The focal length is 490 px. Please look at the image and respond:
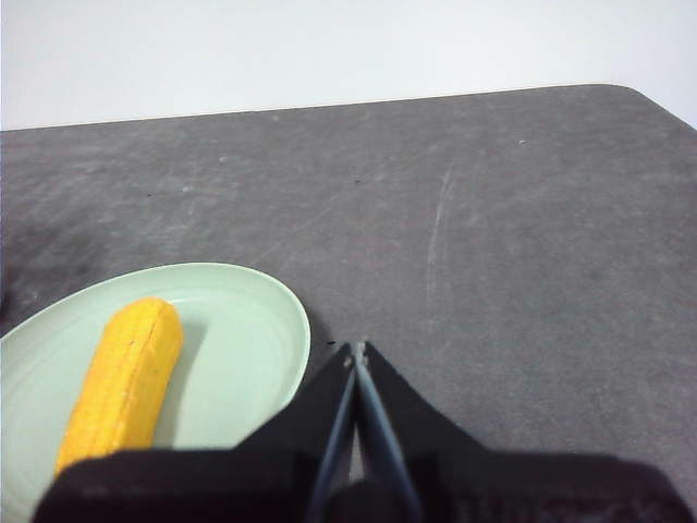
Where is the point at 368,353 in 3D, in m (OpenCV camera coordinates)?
(0.003, 0.024, 0.124)

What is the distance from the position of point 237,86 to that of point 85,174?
26.4 centimetres

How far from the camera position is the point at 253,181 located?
21.44 inches

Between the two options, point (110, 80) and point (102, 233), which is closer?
point (102, 233)

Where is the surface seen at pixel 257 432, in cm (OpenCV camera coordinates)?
(-1.7, 3.0, 8.5)

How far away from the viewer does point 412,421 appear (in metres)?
0.089

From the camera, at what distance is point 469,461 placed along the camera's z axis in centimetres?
5.7

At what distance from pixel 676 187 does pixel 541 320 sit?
0.783 ft

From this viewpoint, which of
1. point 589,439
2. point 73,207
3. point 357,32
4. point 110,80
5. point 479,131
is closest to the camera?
point 589,439

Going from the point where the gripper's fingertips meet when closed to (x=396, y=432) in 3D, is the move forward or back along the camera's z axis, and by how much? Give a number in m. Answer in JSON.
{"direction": "back", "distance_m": 0.049}

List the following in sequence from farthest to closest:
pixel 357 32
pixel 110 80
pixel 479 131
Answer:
pixel 110 80, pixel 357 32, pixel 479 131

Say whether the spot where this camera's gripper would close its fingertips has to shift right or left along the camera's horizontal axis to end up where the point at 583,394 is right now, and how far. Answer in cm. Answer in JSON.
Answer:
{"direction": "right", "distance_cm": 12.2}

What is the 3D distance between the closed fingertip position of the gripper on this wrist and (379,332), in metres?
0.189

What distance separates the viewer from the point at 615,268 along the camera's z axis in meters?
0.356

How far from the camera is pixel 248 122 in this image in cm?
73.4

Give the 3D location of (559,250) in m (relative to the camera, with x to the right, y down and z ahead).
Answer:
(0.156, -0.008, 0.380)

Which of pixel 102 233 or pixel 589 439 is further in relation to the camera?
pixel 102 233

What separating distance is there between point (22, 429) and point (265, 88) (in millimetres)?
599

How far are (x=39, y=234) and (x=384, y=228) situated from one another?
337 millimetres

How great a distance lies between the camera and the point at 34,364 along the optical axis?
0.309 m

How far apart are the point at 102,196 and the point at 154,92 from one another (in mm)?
290

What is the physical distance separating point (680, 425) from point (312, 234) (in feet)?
0.969

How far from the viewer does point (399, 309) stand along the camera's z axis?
1.110 ft

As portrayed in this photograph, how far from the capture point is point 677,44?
0.692 meters

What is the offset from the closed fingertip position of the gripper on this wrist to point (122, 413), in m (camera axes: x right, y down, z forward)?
(-0.112, 0.047, 0.101)

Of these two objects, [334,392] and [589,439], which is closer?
[334,392]

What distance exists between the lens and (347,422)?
107 mm
